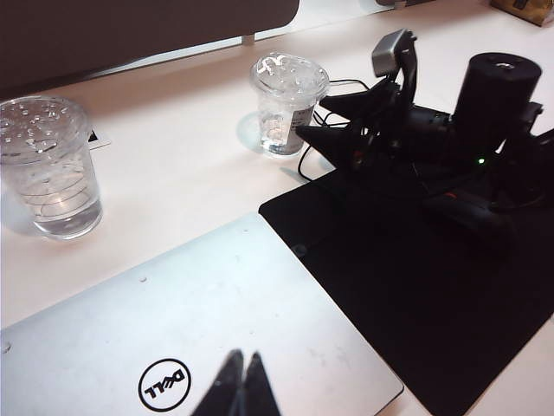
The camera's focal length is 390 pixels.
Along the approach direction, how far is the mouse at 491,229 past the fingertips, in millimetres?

approximately 317 mm

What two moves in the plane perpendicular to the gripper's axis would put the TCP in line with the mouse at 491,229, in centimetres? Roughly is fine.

right by 24 cm and down by 16 cm

